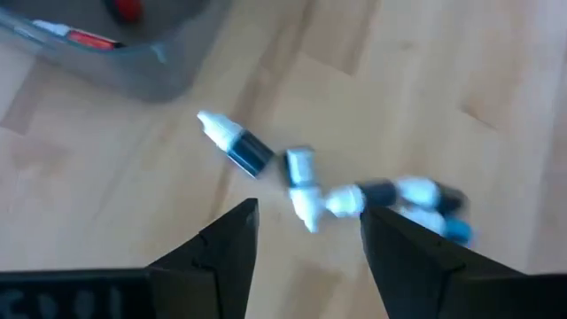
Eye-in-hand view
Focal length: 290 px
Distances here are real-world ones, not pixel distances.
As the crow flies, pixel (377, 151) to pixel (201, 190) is 13.9 centimeters.
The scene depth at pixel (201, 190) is 19.2 centimeters.
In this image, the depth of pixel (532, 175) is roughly 26.8 centimeters.
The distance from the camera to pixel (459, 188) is 24.5 centimeters.
